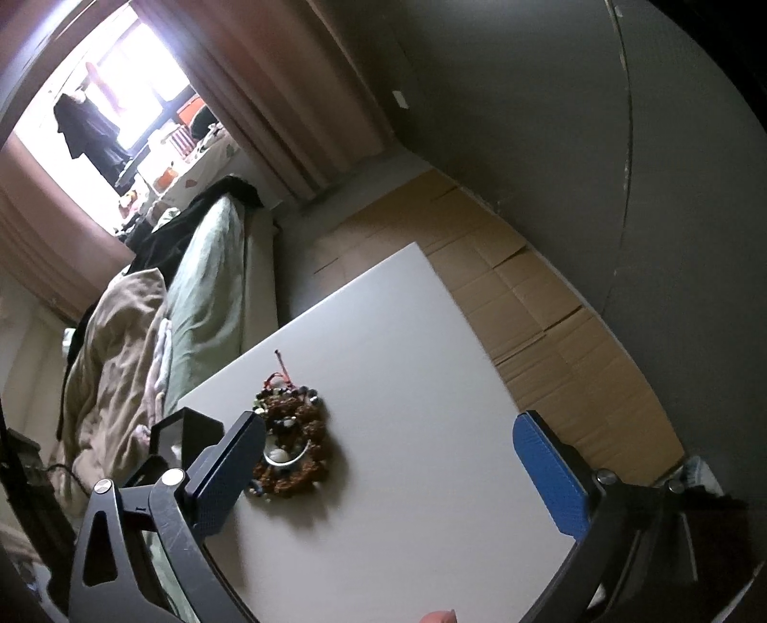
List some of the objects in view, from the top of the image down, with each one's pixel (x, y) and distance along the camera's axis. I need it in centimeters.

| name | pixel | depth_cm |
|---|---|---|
| green bed sheet | [205, 294] | 62.3 |
| brown cardboard sheet | [556, 358] | 59.1 |
| brown beaded bracelet | [296, 456] | 23.4 |

